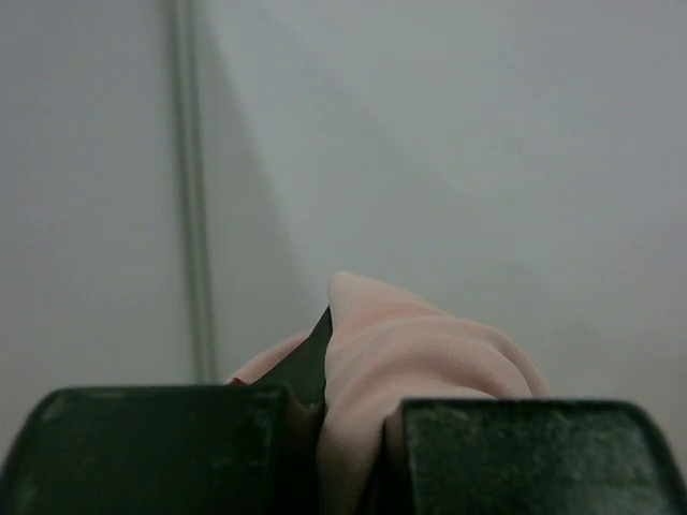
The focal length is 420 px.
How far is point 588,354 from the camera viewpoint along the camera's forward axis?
0.549m

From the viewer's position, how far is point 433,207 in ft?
1.787

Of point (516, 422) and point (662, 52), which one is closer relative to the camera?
point (516, 422)

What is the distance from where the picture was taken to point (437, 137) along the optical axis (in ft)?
1.691

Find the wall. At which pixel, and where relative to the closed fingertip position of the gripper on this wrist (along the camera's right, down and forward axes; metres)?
(483,162), offset (0.163, -0.136, 0.361)

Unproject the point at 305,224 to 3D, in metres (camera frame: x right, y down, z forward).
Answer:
(-0.062, -0.048, 0.599)

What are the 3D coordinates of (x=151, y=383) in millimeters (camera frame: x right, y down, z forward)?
(-275, 175, 582)

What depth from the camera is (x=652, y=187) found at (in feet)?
1.557

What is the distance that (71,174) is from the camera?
41.6 cm

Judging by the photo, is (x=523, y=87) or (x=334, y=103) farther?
(x=334, y=103)

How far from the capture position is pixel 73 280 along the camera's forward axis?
436mm

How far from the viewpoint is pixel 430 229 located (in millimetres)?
555

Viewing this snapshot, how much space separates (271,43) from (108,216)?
290 mm

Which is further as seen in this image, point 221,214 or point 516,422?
point 221,214

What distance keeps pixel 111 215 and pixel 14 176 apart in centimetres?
11.1

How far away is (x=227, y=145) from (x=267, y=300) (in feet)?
0.787

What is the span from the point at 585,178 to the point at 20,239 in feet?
1.941

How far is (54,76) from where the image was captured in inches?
15.14
